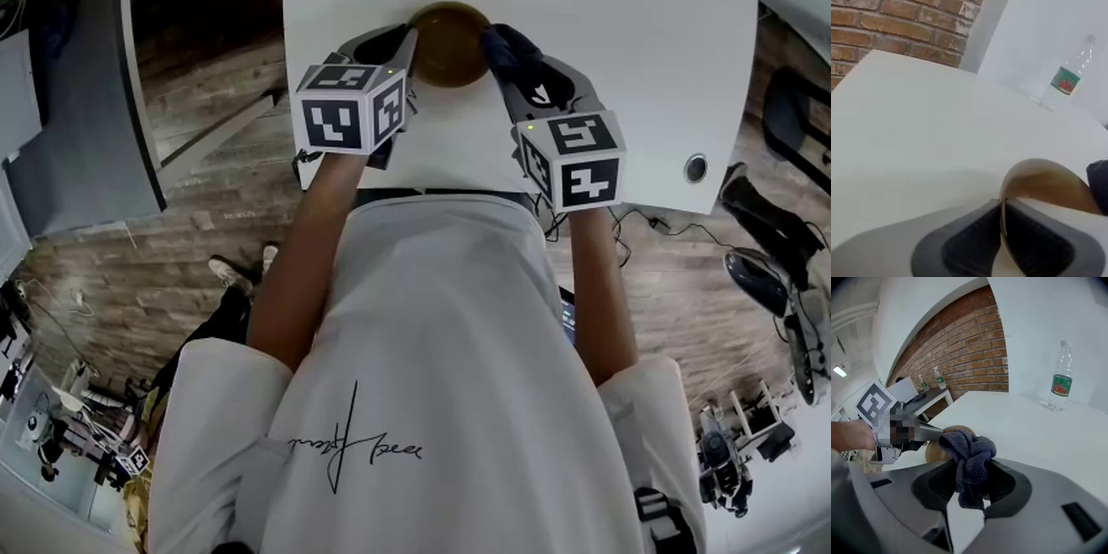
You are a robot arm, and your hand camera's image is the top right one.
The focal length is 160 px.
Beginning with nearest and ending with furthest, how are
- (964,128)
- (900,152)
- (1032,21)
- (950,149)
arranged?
(900,152)
(950,149)
(964,128)
(1032,21)

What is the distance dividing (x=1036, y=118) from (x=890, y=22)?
499 millimetres

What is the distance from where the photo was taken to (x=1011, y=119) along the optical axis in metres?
0.279

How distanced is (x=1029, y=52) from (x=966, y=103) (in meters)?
0.254

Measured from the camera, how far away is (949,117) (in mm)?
220

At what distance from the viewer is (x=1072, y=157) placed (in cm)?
25.8

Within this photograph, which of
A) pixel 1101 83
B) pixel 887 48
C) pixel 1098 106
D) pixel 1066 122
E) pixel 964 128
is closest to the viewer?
pixel 964 128

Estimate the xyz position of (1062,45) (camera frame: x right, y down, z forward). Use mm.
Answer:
(262, -266, 354)

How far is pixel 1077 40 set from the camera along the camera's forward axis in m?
0.345

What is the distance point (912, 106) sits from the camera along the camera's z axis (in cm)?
20.8

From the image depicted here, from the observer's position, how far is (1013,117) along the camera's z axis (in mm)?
287

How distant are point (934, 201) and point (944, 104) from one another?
0.489 feet

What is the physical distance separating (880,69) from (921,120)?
0.474ft

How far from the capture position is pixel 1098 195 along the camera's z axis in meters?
0.116

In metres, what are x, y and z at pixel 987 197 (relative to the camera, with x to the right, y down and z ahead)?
(0.017, 0.059, 0.153)

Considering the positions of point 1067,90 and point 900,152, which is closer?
point 900,152

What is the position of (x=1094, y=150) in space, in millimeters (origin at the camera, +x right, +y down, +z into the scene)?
(300, 36, 314)

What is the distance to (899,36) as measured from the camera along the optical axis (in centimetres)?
42.3

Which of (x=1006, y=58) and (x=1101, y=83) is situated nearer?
(x=1006, y=58)

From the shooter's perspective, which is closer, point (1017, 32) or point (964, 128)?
point (964, 128)

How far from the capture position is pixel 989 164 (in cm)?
18.4

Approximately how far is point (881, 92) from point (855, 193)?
146 millimetres

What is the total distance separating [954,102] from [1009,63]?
0.227m
